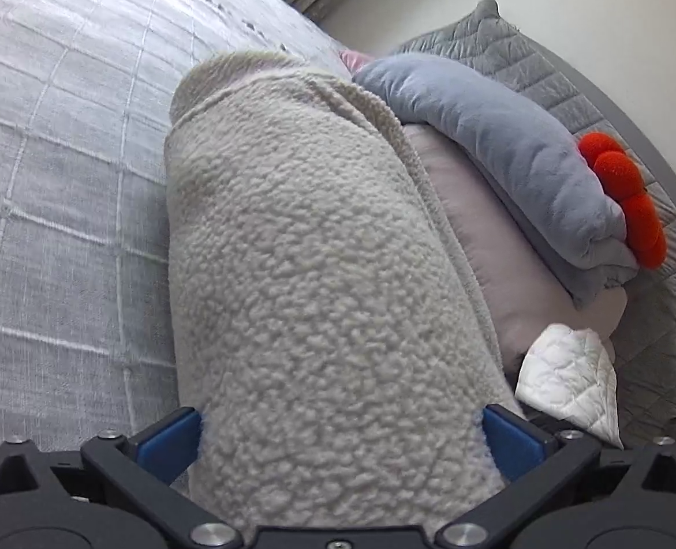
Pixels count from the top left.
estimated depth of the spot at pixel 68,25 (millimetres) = 280
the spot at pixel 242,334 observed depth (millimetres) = 135
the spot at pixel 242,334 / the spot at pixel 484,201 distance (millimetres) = 724
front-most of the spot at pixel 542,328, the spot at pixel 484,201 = spot at pixel 542,328
